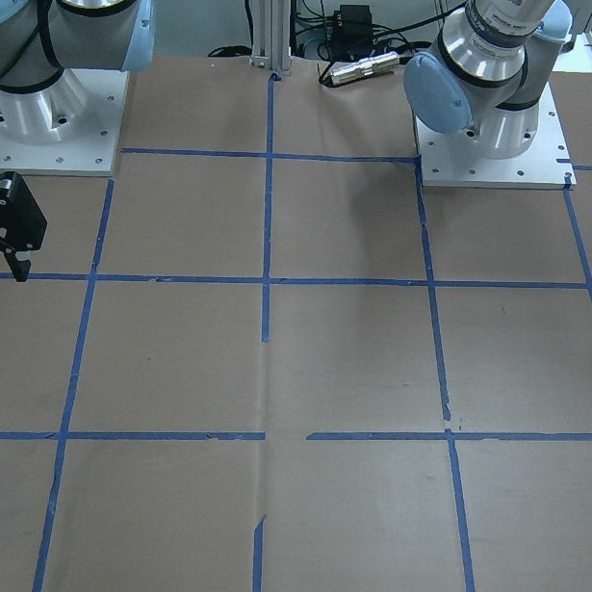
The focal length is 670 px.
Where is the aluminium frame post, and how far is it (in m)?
(271, 4), 1.090 m
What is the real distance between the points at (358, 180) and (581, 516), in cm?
59.5
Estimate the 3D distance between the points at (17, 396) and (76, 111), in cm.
48.0
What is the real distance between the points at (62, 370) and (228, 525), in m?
0.306
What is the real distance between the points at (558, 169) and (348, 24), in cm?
143.7
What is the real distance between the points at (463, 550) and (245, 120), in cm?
75.9
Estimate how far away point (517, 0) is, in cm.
75.9
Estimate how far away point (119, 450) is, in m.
0.834
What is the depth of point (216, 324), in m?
0.937
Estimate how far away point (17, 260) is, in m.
0.547
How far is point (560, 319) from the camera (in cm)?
96.1
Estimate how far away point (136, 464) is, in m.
0.828
